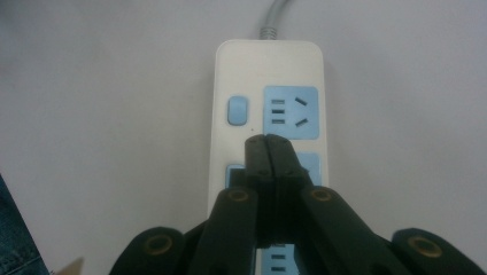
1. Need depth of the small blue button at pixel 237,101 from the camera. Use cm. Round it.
It's 16 cm away.
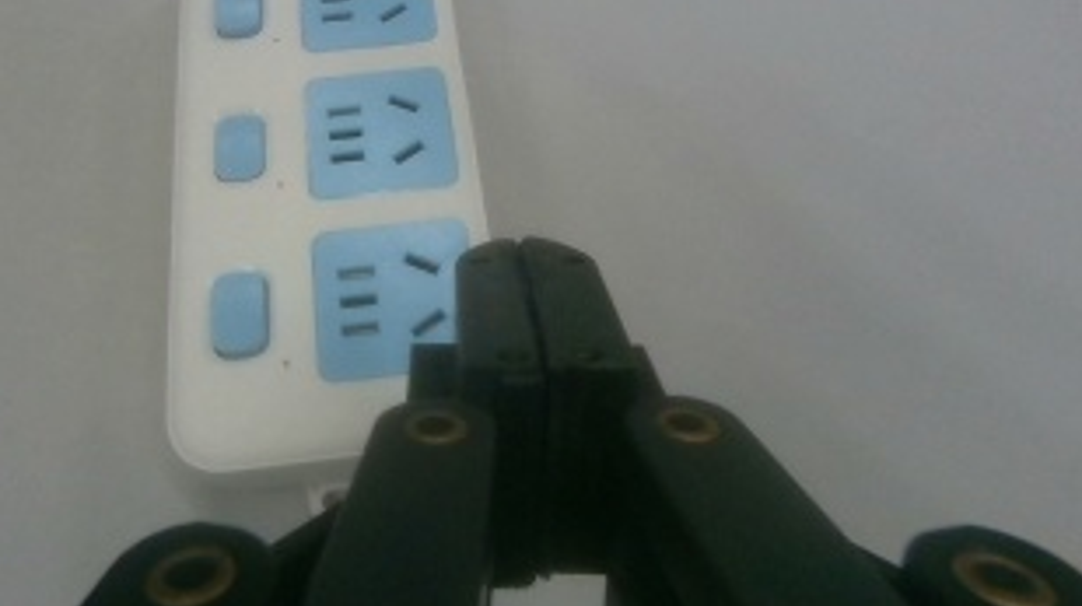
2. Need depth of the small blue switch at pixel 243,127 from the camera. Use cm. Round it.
It's 18 cm away.
